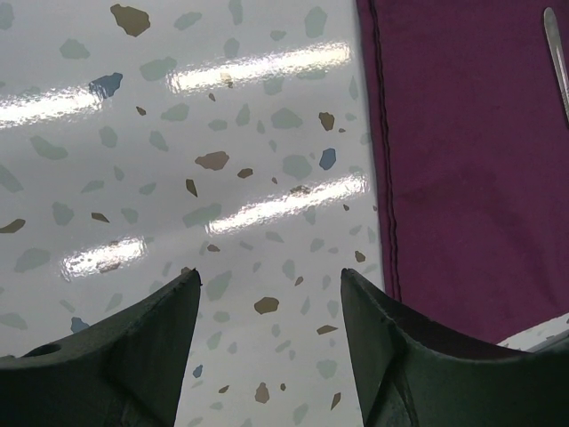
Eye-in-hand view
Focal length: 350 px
How far ahead, along the approach direction, is the purple cloth at <471, 133> from the gripper fingers (centimeters)?
=> 15.1
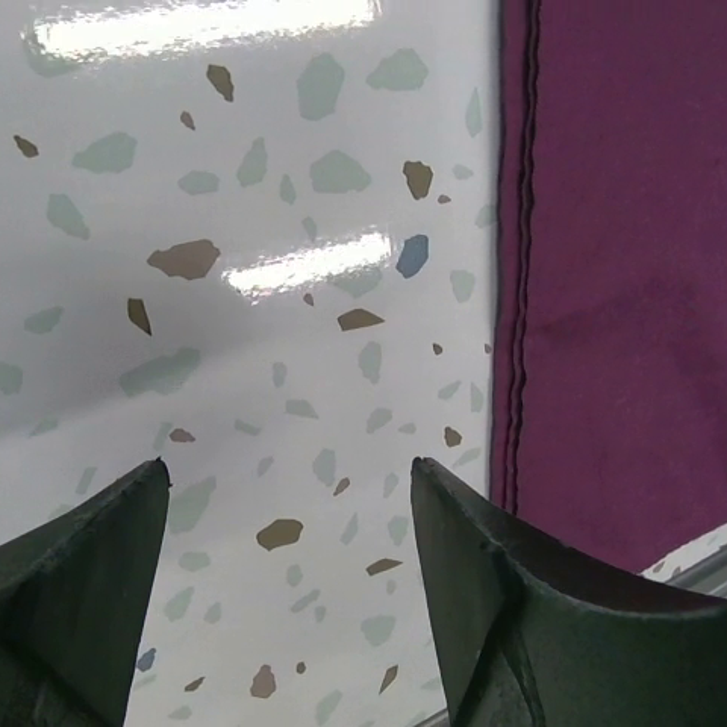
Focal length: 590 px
How far ahead, along the approach direction, is the purple cloth at <644, 427> from the gripper fingers (centimeters)?
=> 9.7
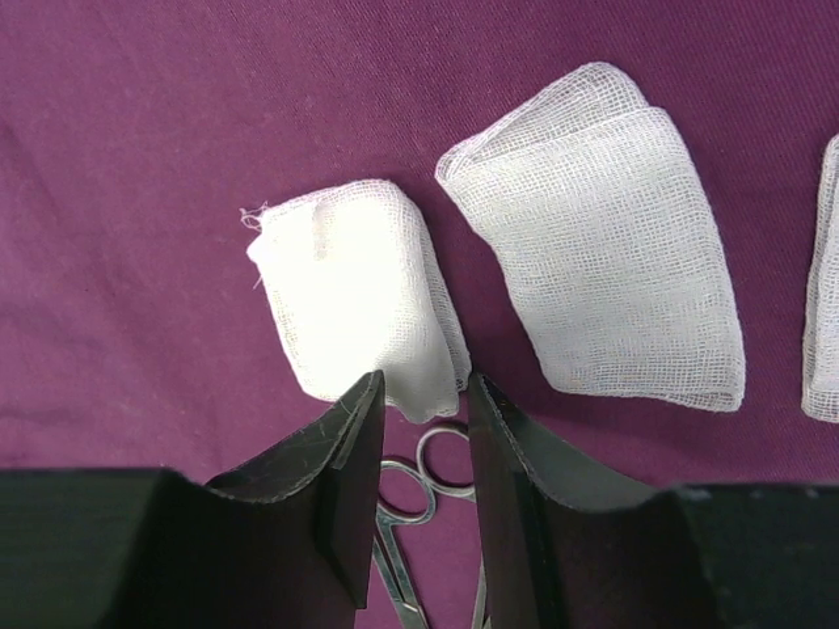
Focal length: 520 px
How far ahead, along the approach direction, is the purple cloth at <159, 117> from the gripper fingers (centimeters)?
=> 5.6
